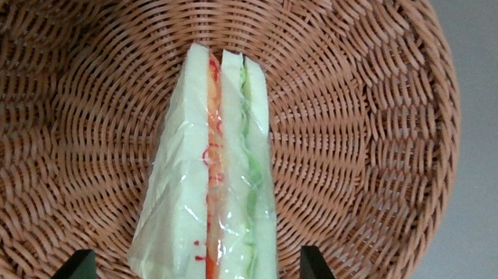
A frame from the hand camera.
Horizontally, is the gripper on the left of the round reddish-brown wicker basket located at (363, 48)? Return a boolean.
True
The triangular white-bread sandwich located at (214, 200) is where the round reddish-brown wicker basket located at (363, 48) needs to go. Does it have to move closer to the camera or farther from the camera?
closer
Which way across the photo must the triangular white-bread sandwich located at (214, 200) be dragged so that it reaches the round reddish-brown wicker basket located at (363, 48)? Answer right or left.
right
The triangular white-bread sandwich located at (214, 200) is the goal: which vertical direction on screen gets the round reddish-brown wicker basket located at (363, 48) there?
down
